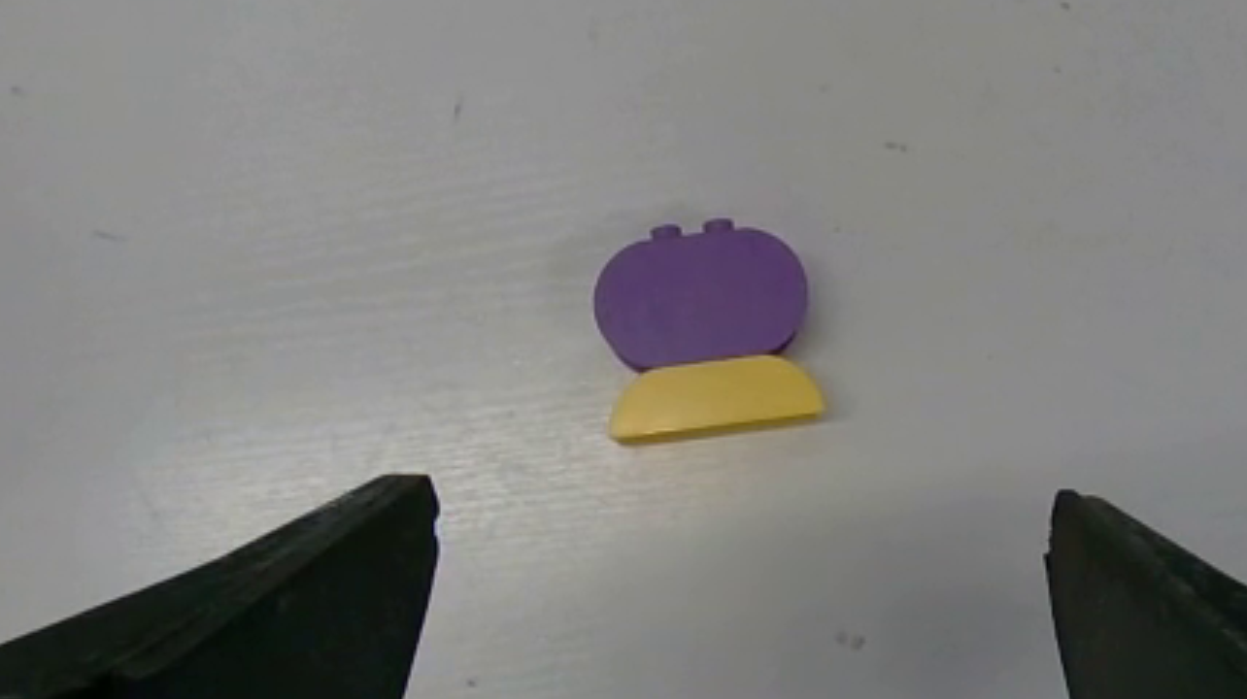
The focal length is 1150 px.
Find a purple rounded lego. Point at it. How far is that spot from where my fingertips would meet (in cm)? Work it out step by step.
Where the fingertips would meet: at (734, 511), depth ~ 14.9 cm
Purple rounded lego: at (718, 292), depth ~ 33.8 cm
Forward = object depth - fingertip depth = 33.8 - 14.9 = 18.9 cm
Right of the fingertips ~ -1.2 cm
Down from the fingertips ~ -4.3 cm
Distance = sqrt(forward**2 + right**2 + down**2) = sqrt(18.9**2 + (-1.2)**2 + (-4.3)**2) = 19.4 cm
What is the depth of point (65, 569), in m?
0.35
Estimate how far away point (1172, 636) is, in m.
0.10
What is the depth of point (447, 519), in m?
0.36
